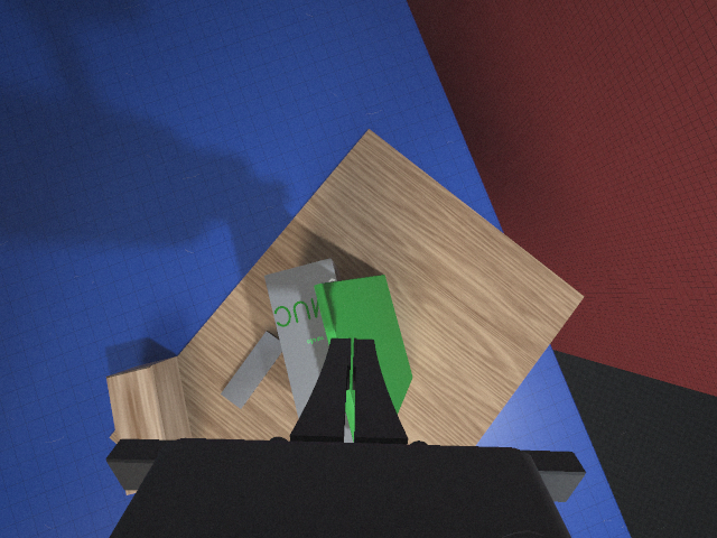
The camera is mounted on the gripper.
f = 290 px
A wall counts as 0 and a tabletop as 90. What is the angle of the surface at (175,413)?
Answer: 0°
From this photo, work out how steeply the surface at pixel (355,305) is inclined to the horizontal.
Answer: 69°
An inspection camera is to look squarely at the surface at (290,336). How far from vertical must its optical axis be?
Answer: 0°
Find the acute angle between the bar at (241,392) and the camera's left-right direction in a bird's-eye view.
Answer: 55°
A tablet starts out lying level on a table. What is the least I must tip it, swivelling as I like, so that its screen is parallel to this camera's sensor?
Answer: 5°
